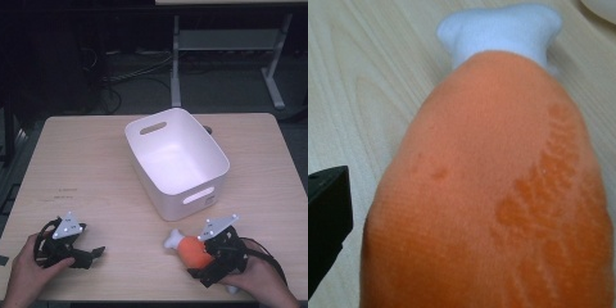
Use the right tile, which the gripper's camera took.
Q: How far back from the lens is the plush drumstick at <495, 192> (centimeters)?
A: 7
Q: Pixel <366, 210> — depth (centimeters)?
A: 12
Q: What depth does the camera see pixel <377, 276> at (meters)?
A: 0.07
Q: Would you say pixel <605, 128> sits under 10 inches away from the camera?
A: Yes.
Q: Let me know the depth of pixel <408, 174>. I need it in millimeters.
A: 71
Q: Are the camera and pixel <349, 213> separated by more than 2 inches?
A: Yes.
